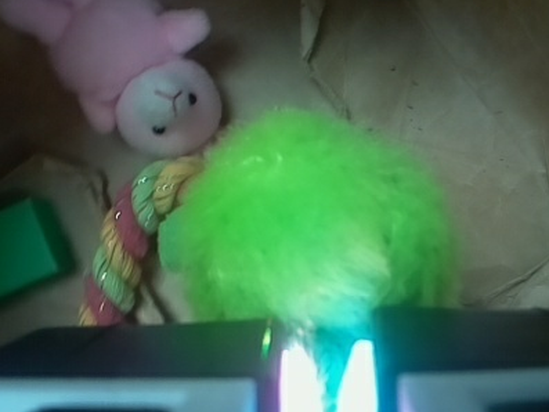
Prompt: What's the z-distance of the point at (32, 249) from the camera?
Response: 7.2 in.

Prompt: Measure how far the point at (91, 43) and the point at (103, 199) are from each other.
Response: 2.5 in.

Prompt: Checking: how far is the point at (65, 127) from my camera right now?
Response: 7.6 in.

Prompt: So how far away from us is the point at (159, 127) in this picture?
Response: 6.6 in.

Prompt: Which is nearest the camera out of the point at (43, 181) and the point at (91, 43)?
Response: The point at (91, 43).

